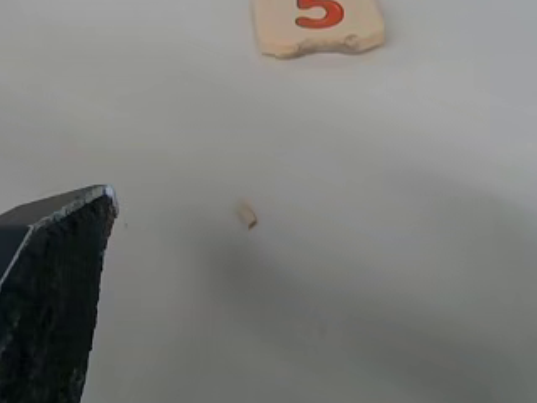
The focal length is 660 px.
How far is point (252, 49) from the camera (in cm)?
18.1
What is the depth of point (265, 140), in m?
0.159
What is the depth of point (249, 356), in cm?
12.1
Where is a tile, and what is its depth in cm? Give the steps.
Location: (333, 17)
Edges: (253, 23), (379, 14)
Size in pixels = √((379 − 253)² + (23 − 14)²) = 126 px
True size ≈ 3.6 cm
Depth = focal length × true size ÷ size in pixels = 660 × 3.6 ÷ 126 = 18.9 cm
